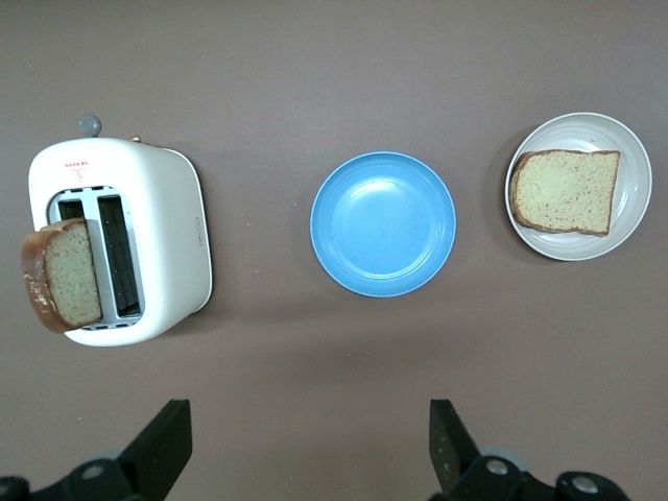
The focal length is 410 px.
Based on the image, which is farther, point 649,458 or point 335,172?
point 649,458

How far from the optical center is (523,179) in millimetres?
545

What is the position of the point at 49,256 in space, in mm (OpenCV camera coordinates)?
(-261, 1, 364)

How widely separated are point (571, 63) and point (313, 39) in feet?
1.155

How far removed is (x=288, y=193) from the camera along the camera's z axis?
0.571m

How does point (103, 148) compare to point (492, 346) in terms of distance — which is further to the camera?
point (492, 346)

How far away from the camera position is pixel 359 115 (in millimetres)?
556

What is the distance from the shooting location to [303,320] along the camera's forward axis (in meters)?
0.595

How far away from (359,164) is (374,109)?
0.081 meters

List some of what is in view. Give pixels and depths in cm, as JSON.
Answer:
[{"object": "toaster", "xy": [166, 239], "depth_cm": 44.1}]

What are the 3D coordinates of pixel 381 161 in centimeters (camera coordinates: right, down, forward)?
(6.0, -12.7, 54.8)

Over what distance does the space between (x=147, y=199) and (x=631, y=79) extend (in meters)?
0.639

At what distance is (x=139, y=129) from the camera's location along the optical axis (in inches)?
22.10

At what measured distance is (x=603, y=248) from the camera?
1.839 ft

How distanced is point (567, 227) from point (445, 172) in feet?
0.600

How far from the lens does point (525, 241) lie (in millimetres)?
577

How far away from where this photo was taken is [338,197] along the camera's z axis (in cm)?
56.3

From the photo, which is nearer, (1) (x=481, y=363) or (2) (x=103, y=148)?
(2) (x=103, y=148)
